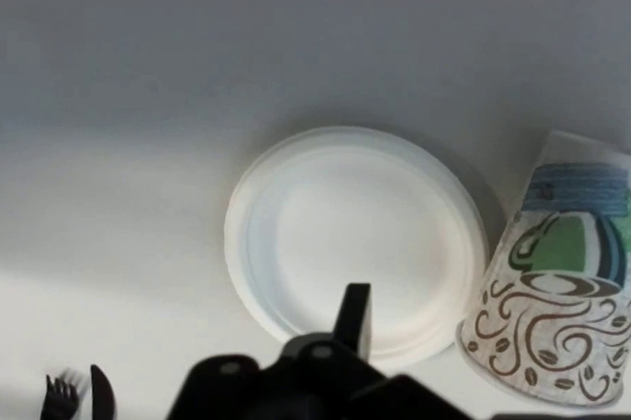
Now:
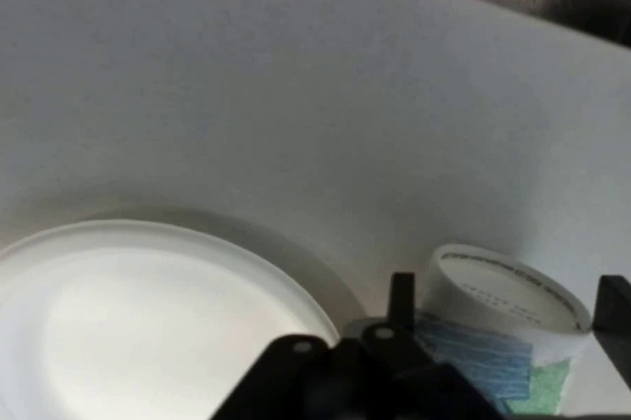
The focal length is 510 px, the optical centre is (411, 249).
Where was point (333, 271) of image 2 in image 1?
[474, 167]
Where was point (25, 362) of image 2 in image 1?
[268, 250]
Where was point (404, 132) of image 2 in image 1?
[522, 47]
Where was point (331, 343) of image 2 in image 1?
[475, 222]
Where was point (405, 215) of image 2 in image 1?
[527, 116]
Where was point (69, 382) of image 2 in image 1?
[293, 268]
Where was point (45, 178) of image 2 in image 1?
[287, 110]
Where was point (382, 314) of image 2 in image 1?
[514, 204]
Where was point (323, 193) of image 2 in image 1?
[465, 103]
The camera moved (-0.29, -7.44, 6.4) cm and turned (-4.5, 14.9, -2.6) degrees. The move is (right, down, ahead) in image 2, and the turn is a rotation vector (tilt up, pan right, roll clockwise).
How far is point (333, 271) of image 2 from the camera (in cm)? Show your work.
Same point in image 1: (474, 167)
Lens distortion: small
Corrected for the turn = (474, 167) rotated by (4.5, -14.9, 2.6) degrees = (345, 125)
Disparity in y = 125 - 271 = -146 px
Pixels from centre = 125 - 249 = -124 px
Depth = (focal length * move down - pixels from centre * move ahead) / disparity = (510 * (-7.44) - (-124) * 6.4) / (-146) = (-3794.4 - (-793.6)) / (-146) = -3000.8 / (-146) = 20.6 cm
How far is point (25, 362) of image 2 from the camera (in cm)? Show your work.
Same point in image 1: (268, 250)
Lens distortion: small
Corrected for the turn = (268, 250) rotated by (4.5, -14.9, 2.6) degrees = (110, 197)
Disparity in y = 197 - 362 = -165 px
Pixels from centre = 197 - 249 = -52 px
Depth = (focal length * move down - pixels from centre * move ahead) / disparity = (510 * (-7.44) - (-52) * 6.4) / (-165) = (-3794.4 - (-332.8)) / (-165) = -3461.6 / (-165) = 21.0 cm
